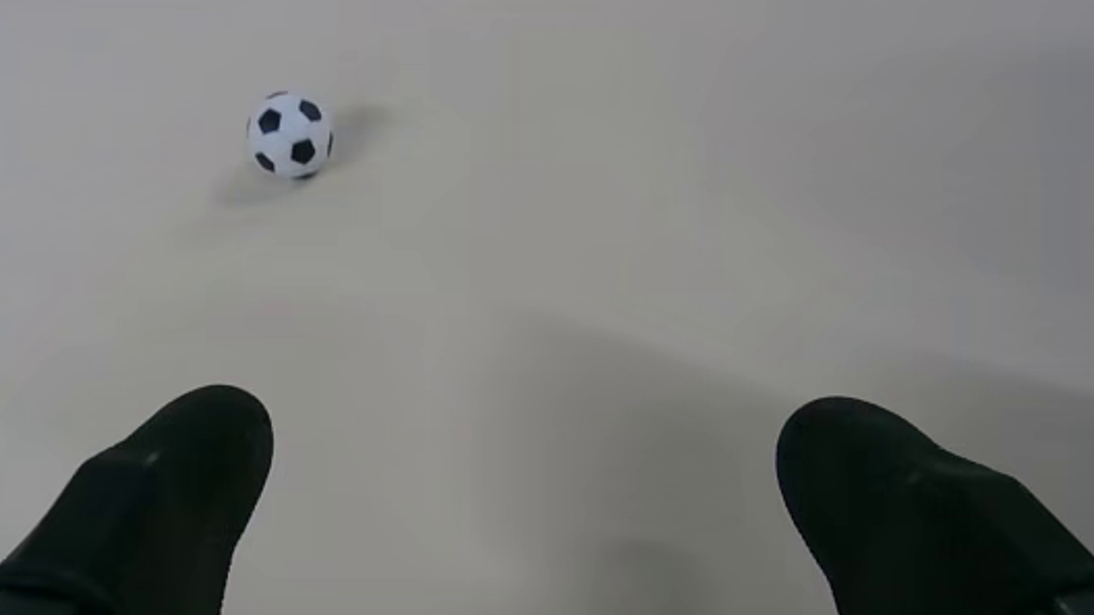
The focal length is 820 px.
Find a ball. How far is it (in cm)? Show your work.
Pixel: (289, 133)
Edge pixels: (247, 135), (334, 135)
Span in the image = 334 - 247 = 87 px
Real span ≈ 2.7 cm
Distance from the camera = focal length × real span / span in the image = 820 × 2.7 / 87 = 25.4 cm
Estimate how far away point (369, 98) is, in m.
0.265
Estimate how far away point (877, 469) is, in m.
0.083
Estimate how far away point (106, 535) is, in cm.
6.6
